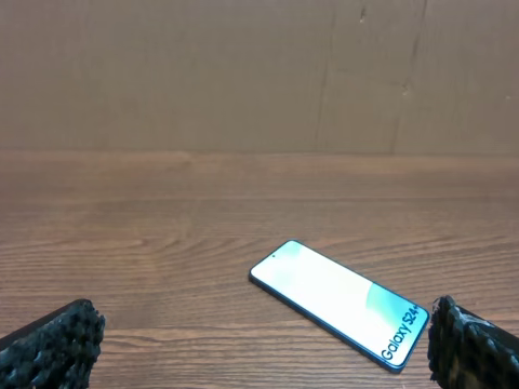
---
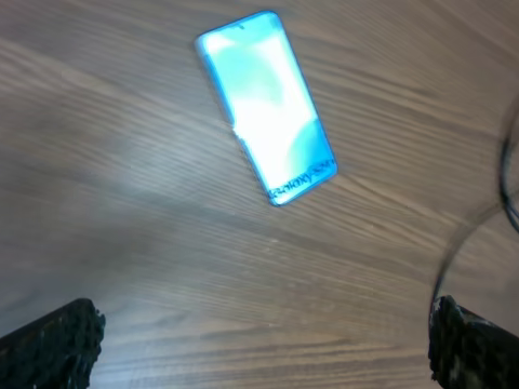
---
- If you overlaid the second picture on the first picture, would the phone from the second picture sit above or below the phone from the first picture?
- Above
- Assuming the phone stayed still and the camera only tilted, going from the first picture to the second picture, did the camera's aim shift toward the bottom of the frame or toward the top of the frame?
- Toward the bottom of the frame
